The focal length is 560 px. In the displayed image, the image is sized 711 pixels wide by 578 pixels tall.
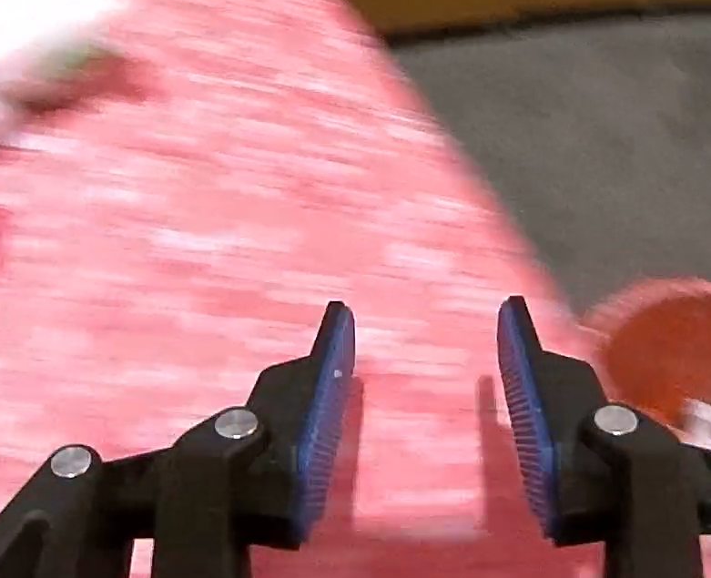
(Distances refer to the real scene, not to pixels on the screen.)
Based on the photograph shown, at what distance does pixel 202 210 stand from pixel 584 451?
0.577ft

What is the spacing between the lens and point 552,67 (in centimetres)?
111.0

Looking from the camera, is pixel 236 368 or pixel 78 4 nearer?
pixel 236 368

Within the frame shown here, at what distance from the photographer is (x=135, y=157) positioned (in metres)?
0.233

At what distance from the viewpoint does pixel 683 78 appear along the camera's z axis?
107.6 centimetres

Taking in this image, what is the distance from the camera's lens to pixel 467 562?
13.6cm

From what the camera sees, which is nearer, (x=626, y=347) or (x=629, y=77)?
(x=626, y=347)

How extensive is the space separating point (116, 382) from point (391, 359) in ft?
0.294

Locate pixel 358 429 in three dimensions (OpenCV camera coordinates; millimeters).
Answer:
(0, 41, 161)

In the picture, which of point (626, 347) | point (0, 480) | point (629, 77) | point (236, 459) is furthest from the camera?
point (629, 77)

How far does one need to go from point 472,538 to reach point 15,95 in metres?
0.273

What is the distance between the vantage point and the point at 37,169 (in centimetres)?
23.2

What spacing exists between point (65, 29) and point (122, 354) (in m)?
0.163

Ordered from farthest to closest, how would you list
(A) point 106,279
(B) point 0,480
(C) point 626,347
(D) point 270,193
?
(C) point 626,347 → (D) point 270,193 → (A) point 106,279 → (B) point 0,480

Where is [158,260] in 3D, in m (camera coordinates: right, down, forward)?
(-0.073, -0.008, 0.200)

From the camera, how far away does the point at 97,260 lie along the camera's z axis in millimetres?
200

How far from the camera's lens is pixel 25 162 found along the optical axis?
0.236 metres

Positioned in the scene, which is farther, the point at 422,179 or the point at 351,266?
the point at 422,179

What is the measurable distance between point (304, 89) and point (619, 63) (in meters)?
1.145

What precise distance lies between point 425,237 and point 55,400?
14.4 cm

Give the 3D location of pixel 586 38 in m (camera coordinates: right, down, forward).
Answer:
(0.557, -0.595, 1.175)

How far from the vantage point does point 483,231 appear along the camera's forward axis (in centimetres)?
21.0

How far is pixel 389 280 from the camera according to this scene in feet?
0.629
